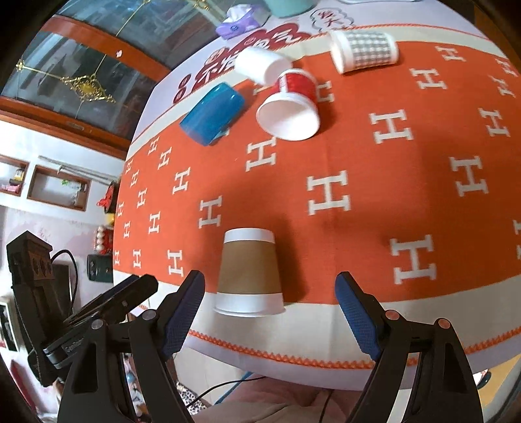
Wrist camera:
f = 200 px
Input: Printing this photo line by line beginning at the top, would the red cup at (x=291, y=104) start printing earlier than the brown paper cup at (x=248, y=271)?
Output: yes
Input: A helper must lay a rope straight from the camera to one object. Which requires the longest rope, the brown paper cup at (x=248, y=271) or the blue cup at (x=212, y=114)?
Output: the blue cup
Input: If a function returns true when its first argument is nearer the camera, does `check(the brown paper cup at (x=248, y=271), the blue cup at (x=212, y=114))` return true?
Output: yes
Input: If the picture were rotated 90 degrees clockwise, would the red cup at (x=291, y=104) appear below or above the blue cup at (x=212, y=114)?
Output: below
